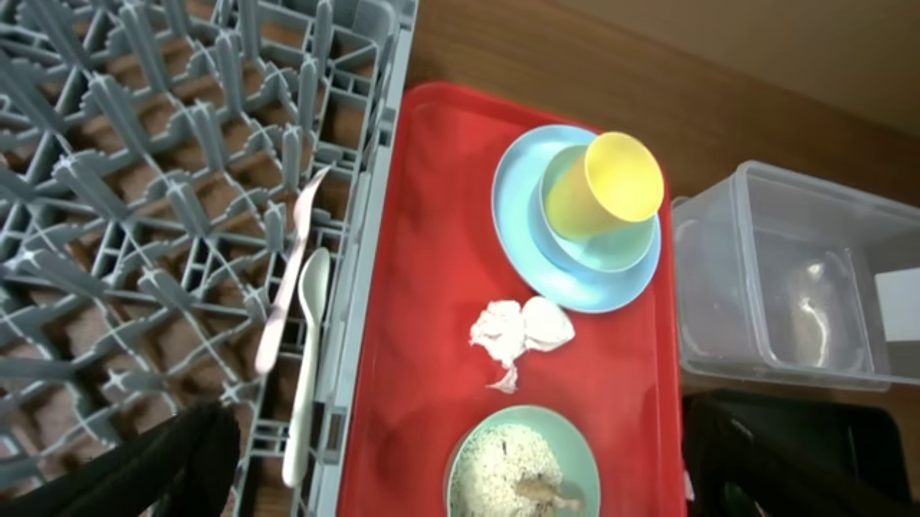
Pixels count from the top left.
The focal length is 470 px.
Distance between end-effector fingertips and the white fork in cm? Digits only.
27.1

